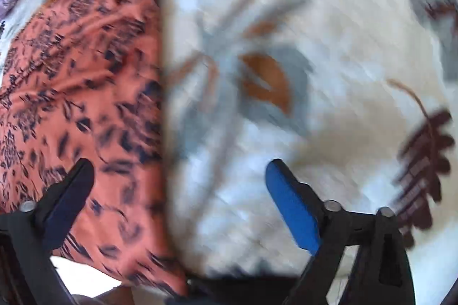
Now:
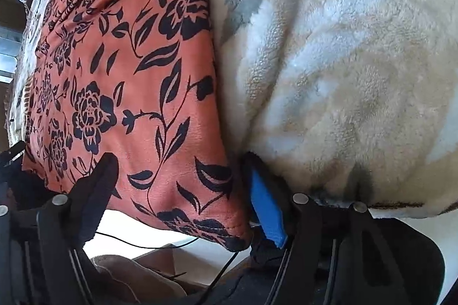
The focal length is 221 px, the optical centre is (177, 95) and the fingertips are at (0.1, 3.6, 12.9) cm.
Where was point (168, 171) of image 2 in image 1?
[128, 252]
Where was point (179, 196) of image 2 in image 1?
[138, 266]
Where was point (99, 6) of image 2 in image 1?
[62, 90]
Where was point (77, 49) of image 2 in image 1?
[43, 126]
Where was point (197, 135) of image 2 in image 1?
[149, 235]
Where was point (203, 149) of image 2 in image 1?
[153, 244]
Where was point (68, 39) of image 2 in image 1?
[32, 109]
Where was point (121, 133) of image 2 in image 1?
[89, 215]
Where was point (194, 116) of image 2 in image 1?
[146, 222]
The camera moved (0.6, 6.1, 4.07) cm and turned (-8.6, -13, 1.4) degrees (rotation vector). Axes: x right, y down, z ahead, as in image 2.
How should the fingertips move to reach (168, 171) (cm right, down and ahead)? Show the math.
Match in image 1: (128, 252)
Lens distortion: too large to triangulate
Depth by eye: about 12.9 cm
Right of the camera: about -0.6 cm
Down from the camera: about 4.6 cm
From the fingertips = (right, down, depth) - fingertips = (-0.6, 4.6, 12.9) - (0.1, 3.6, 12.9) = (-0.7, 1.0, 0.0) cm
Between the fingers? yes
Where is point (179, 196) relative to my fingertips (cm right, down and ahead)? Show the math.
Match in image 1: (138, 266)
Lens distortion: too large to triangulate
Depth by eye: about 12.2 cm
Right of the camera: about 0.1 cm
Down from the camera: about 6.0 cm
From the fingertips = (right, down, depth) - fingertips = (0.1, 6.0, 12.2) - (0.1, 3.6, 12.9) = (0.0, 2.4, -0.7) cm
Between the fingers? no
